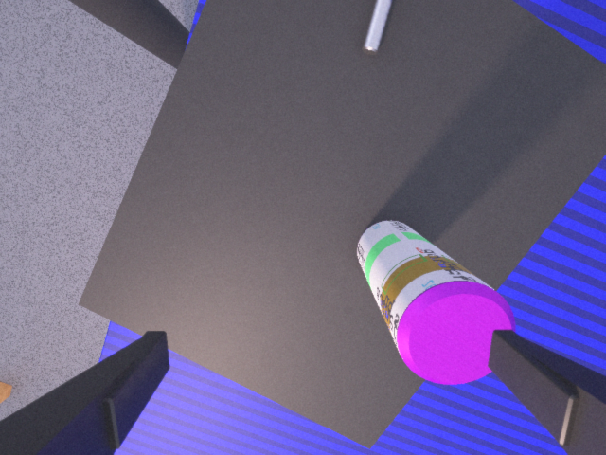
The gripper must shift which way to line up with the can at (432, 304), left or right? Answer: Right.
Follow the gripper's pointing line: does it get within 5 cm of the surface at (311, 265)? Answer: Yes.
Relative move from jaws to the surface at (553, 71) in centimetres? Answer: 18.3 cm right / 12.7 cm up / 15.8 cm forward.
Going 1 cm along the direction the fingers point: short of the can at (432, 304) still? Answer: Yes.
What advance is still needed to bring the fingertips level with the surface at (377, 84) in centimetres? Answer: Around 16.3 cm.
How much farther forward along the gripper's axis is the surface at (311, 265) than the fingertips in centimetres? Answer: Around 17.0 cm.
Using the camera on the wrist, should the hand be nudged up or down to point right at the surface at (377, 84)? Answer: Up.
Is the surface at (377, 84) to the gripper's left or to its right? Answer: Right.
